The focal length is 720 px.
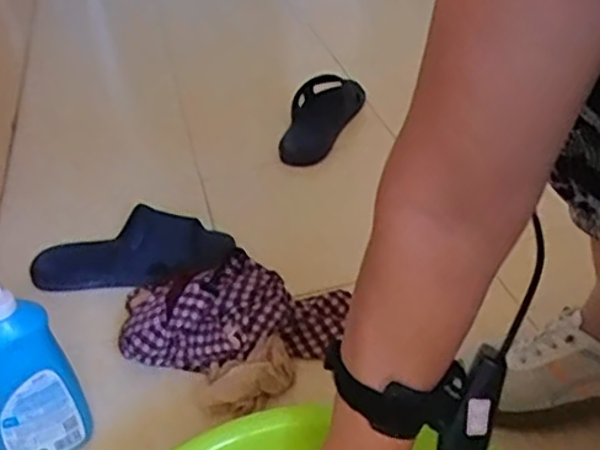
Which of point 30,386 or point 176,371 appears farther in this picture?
point 176,371

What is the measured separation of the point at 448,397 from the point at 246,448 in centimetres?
17.5

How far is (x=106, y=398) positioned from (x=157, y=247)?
0.183 metres

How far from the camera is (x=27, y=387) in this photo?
2.049 ft

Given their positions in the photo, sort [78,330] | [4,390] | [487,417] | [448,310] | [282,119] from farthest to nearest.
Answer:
[282,119] → [78,330] → [4,390] → [487,417] → [448,310]

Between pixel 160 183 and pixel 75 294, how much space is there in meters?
1.375

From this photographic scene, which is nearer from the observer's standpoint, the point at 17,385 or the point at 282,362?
the point at 17,385

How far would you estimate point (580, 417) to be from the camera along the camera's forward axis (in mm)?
657

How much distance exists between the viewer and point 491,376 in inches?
17.63

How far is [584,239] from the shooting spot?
60.8 centimetres

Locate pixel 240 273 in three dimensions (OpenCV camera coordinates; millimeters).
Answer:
(-64, 52, 770)

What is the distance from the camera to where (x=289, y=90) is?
2.496m

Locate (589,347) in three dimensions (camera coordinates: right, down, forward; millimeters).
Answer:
(245, 104, 620)

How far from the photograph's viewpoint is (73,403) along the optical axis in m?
0.663

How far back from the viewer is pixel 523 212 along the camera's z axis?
382mm

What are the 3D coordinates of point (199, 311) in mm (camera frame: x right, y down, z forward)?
(-102, 88, 732)

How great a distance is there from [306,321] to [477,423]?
335mm

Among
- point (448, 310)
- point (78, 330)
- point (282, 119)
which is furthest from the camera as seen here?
point (282, 119)

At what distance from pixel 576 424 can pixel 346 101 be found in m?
0.644

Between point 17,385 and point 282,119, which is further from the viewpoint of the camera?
point 282,119

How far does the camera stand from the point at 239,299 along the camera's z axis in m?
0.751

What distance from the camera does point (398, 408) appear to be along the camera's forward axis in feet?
1.425

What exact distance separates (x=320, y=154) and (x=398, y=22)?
1.430 m
